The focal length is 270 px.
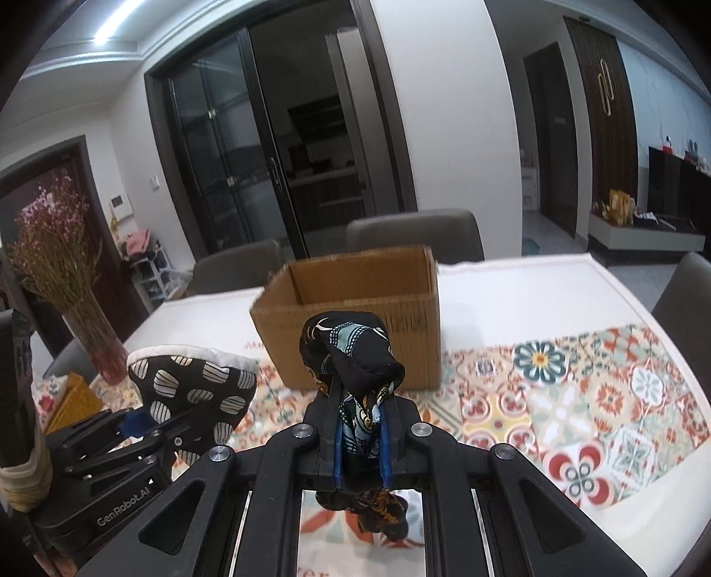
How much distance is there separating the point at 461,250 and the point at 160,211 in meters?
2.01

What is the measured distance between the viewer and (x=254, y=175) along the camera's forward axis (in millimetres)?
1461

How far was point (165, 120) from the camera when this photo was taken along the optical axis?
120.2cm

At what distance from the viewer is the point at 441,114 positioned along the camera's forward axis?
1.04 meters

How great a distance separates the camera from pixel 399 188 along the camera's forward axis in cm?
136.7

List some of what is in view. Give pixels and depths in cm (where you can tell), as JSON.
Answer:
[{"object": "bunched black patterned scarf", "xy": [351, 355], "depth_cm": 10.8}, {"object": "tiled floral band", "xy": [577, 399]}]

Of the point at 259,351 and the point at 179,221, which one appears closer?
the point at 259,351

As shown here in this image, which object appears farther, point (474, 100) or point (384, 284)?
point (474, 100)

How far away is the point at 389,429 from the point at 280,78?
3905 millimetres

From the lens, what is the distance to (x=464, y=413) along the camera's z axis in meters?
0.31

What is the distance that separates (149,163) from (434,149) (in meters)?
1.89

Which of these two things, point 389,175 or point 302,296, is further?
point 389,175

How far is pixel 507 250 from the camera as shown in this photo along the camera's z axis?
4.574 feet

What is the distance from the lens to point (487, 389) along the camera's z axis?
33.2 cm

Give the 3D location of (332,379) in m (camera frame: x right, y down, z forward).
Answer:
(-0.012, 0.032, 0.116)

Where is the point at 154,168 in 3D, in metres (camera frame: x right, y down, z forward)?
(-1.442, -0.967, 1.345)

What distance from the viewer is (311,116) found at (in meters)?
2.82

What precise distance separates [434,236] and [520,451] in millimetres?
562
